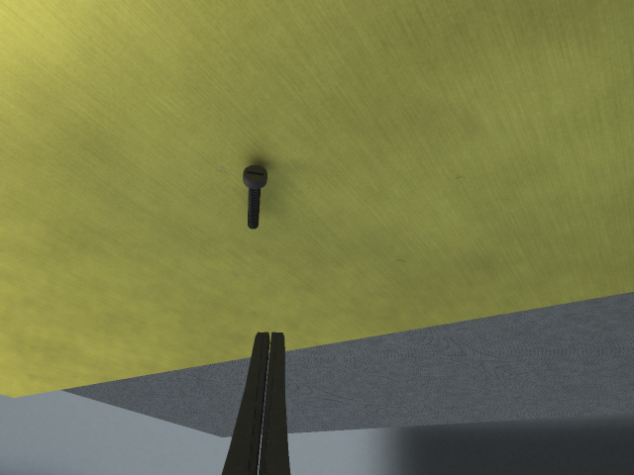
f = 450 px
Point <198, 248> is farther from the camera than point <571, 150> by 2.3 inches.
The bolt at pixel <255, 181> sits 5.5 inches from the camera.
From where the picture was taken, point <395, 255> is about 7.1 inches away.
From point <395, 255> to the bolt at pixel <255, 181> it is 2.8 inches.
